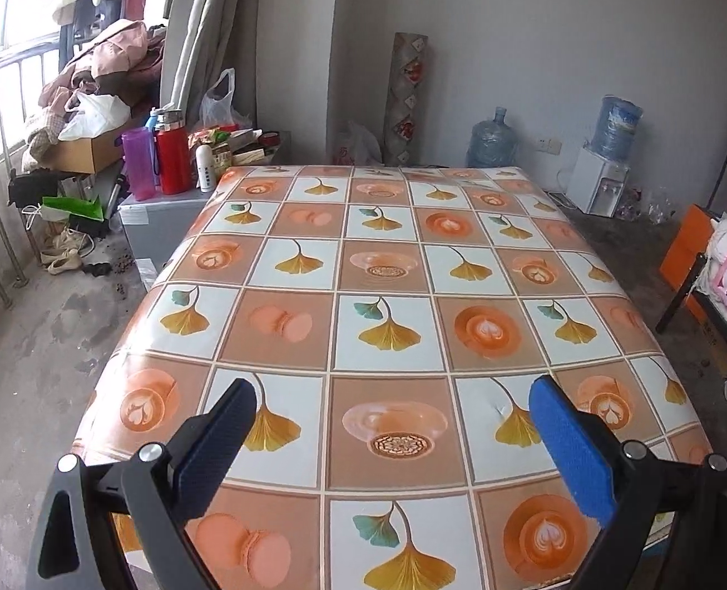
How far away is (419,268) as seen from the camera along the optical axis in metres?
0.390

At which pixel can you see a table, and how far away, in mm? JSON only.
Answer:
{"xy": [392, 279], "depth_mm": 373}

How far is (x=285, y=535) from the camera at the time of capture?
6.78 inches

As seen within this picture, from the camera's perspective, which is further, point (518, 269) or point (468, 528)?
point (518, 269)

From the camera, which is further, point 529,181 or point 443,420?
point 529,181

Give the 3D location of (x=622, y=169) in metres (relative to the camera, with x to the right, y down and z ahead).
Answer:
(1.546, -0.762, 1.517)

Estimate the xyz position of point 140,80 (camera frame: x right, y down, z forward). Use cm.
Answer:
(-80.9, -73.5, 83.1)

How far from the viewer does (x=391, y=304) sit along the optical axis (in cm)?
34.1

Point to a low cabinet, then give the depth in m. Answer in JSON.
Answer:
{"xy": [158, 212], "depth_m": 0.674}

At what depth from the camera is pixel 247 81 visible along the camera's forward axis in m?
1.067

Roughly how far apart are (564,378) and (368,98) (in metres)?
1.738

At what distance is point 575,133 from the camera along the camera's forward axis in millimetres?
1627

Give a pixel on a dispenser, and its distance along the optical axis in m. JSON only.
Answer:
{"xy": [603, 179], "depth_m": 1.590}

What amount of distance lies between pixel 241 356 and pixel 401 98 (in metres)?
1.579

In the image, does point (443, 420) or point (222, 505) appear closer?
point (222, 505)

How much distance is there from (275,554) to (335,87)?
147.4 cm

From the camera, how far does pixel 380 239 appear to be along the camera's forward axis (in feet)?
1.418

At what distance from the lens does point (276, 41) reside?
97.4 cm

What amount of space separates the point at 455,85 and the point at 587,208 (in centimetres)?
109.5

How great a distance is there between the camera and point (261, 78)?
1.070 metres
